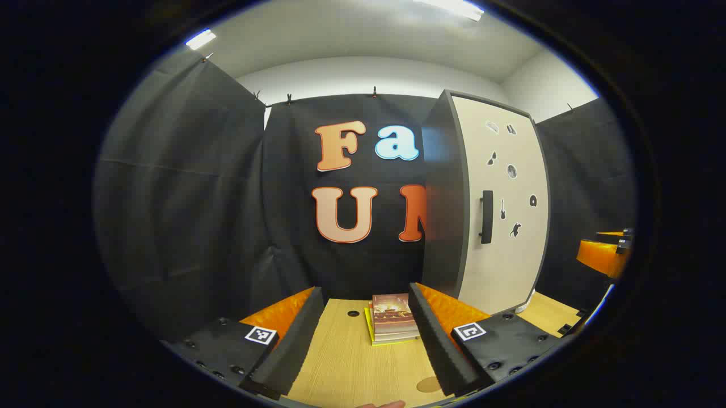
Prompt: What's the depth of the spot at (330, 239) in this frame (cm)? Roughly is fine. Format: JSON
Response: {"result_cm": 95}

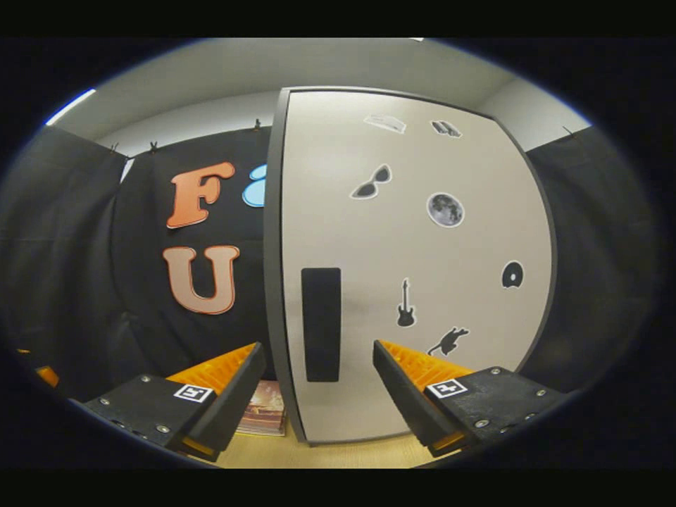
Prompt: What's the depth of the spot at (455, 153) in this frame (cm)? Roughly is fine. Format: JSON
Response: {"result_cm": 25}

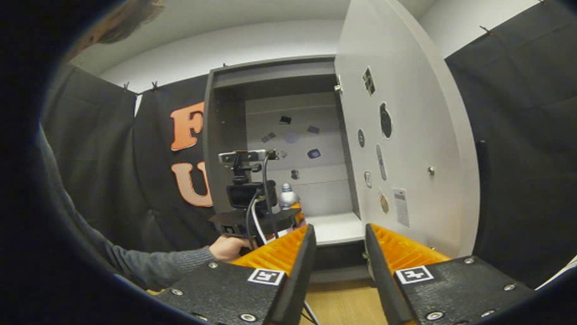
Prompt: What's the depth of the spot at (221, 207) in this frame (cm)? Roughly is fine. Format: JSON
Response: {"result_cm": 59}

